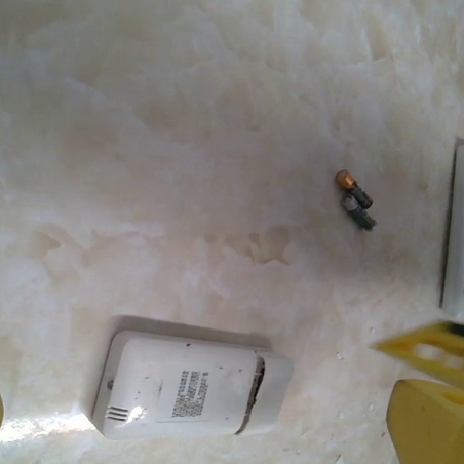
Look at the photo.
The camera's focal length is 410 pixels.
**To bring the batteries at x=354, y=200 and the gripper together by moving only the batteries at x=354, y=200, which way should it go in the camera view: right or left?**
left

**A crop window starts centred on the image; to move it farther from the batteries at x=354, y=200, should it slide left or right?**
left

